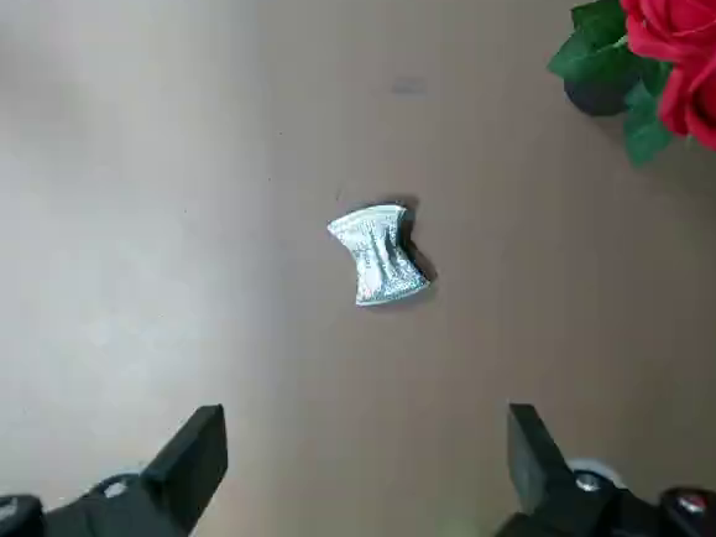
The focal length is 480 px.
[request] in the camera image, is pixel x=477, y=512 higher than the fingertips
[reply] no
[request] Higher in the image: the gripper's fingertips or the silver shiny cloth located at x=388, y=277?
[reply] the silver shiny cloth located at x=388, y=277
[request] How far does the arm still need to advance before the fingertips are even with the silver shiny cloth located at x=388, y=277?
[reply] approximately 42.3 centimetres
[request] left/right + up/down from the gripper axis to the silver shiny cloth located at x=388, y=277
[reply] left by 0.3 centimetres / down by 3.8 centimetres
